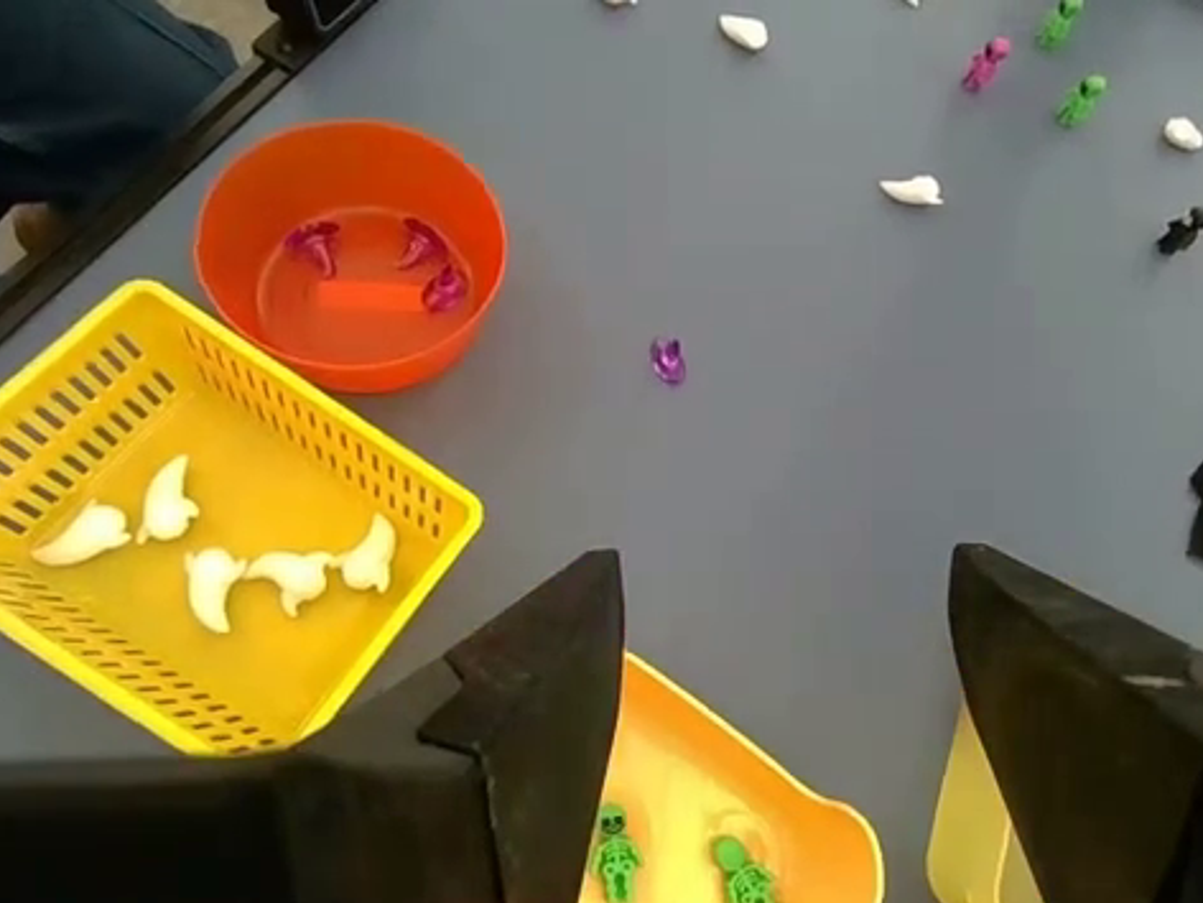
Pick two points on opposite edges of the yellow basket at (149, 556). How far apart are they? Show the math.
Physical size ≈ 11.5 cm
Edges: (70, 676), (278, 364)
Apparent size = √((278 - 70)² + (676 - 364)²) = 375 px
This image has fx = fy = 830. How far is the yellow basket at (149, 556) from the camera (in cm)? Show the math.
Depth = focal length × physical size / apparent size = 830 × 11.5 / 375 = 25.5 cm
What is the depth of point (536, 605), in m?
0.085
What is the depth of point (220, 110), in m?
0.386
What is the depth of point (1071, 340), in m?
0.460
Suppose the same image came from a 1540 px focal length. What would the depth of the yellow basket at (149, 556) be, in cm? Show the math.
Depth = focal length × physical size / apparent size = 1540 × 11.5 / 375 = 47.2 cm
